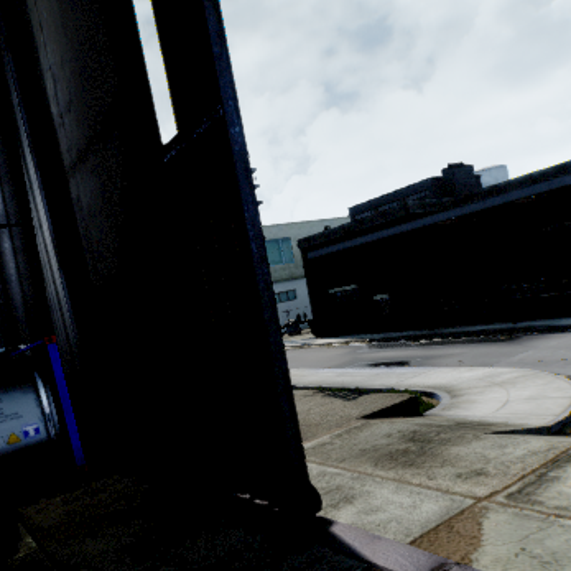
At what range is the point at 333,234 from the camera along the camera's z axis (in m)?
35.9

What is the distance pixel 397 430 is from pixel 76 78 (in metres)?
8.43

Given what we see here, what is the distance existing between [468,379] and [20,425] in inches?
475

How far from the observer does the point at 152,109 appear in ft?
24.7

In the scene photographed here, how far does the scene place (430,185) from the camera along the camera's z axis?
33974 millimetres

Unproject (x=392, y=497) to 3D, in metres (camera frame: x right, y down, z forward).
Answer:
(1.41, 2.83, 6.74)

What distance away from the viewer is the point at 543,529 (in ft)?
17.6

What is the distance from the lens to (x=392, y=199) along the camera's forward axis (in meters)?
36.2

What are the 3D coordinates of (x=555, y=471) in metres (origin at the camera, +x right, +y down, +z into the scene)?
(3.46, 2.44, 6.80)

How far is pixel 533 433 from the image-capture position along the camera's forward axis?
9.85 m

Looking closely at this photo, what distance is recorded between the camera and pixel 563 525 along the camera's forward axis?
537 centimetres

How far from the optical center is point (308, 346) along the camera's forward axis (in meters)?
35.4

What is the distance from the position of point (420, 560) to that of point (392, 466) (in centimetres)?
296

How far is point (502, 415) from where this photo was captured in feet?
37.3

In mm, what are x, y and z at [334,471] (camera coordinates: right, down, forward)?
(784, 2996, 8120)
